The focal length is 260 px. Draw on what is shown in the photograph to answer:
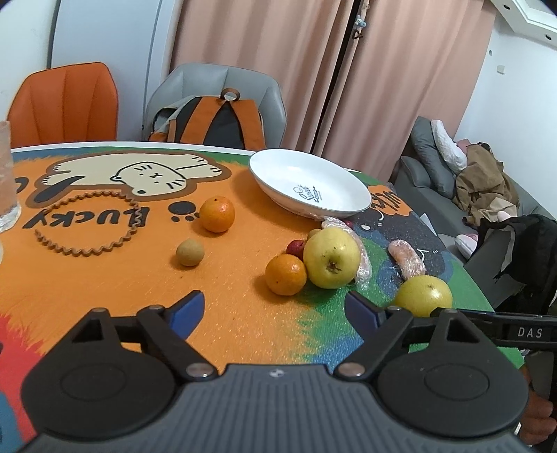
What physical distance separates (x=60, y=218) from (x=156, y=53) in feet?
2.905

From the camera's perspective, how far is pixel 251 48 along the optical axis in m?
1.202

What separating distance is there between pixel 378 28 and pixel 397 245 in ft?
5.413

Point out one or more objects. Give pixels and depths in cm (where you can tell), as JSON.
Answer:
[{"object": "small red fruit", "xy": [295, 248]}, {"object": "yellow pear-like fruit", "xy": [331, 258], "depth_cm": 22.9}, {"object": "sofa", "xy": [428, 200], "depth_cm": 165.6}, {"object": "little tan round fruit", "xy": [190, 252], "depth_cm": 23.8}, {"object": "small orange", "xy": [286, 274], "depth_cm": 23.1}]

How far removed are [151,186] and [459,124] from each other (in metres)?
2.705

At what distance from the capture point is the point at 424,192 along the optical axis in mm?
1730

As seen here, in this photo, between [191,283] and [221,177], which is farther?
[221,177]

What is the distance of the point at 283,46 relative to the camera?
1.226m

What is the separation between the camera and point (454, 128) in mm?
1932

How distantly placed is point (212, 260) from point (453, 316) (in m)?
0.226

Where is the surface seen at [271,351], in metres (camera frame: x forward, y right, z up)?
(0.197, -0.004, -0.098)

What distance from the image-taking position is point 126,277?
0.700 ft

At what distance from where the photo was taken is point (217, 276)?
0.809 ft

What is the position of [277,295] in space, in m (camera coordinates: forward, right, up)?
(0.247, 0.002, -0.061)

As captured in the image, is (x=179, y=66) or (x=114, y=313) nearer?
(x=114, y=313)

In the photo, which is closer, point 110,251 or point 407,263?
point 110,251

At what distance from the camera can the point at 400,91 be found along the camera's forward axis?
1.535 m

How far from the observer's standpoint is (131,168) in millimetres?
369
